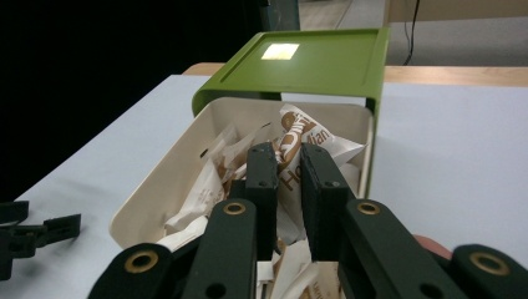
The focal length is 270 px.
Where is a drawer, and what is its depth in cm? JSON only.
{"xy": [168, 175], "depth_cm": 19.6}
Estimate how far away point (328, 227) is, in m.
0.077
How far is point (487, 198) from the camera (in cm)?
24.2
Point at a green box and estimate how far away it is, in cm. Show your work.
Position in the image: (305, 62)
Edges: (219, 69), (382, 74)
Span in the image = sqrt((382 - 219)**2 + (74 - 69)**2) = 163 px
Physical span ~ 13.8 cm
Depth = focal length * physical span / span in the image = 270 * 13.8 / 163 = 22.9 cm
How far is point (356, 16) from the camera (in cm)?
234.2
